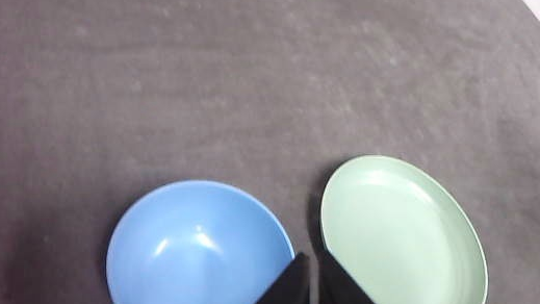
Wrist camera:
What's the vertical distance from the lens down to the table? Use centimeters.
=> The lens's height over the table is 37.0 centimetres.
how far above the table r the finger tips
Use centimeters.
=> The tool tip's height over the table is 26.8 centimetres.
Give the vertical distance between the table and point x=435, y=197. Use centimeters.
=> Relative to the table, the height of point x=435, y=197 is 1.7 centimetres.
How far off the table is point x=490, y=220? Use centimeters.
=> Point x=490, y=220 is 0.0 centimetres above the table.
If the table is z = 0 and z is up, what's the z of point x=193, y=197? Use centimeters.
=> Measured up from the table, point x=193, y=197 is at 3.8 centimetres.
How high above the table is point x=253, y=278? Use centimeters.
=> Measured up from the table, point x=253, y=278 is at 1.6 centimetres.
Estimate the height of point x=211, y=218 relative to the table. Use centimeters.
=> Point x=211, y=218 is 2.3 centimetres above the table.
